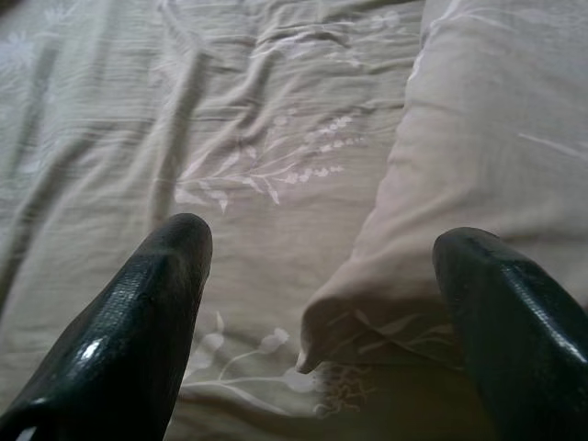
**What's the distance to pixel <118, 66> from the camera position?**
0.493 m.

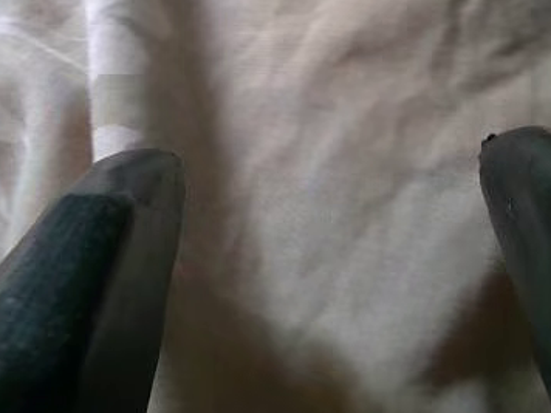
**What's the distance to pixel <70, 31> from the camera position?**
0.139 m.

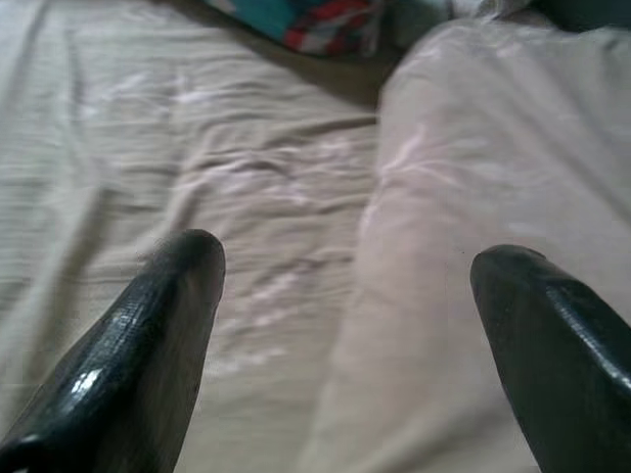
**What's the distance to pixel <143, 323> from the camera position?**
0.063 m.

